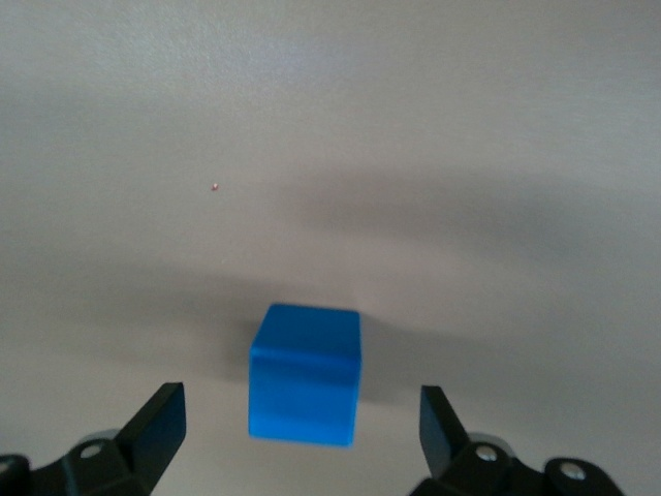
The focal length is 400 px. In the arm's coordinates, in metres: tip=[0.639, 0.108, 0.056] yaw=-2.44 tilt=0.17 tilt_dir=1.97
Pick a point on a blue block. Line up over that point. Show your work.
Blue block: at (306, 374)
Where the gripper would land: (309, 376)
Offset right in the picture ≈ -0.002 m
Offset up in the picture ≈ 0.001 m
Picture right, in the arm's axes = (cos(yaw), sin(yaw)) = (cos(-2.44), sin(-2.44)) = (-0.764, -0.645)
Picture up, in the arm's axes = (-sin(yaw), cos(yaw)) = (0.645, -0.764)
Move = offset right × picture right + offset up × picture up = -0.002 × (-0.764, -0.645) + 0.001 × (0.645, -0.764) = (0.002, 0.001) m
Goal = tip + move = (0.639, 0.108) + (0.002, 0.001) = (0.641, 0.109) m
Distance to move = √(0.002² + 0.001²) = 0.002 m
Already lined up (within 0.02 m)? 0.002 < 0.02, so yes
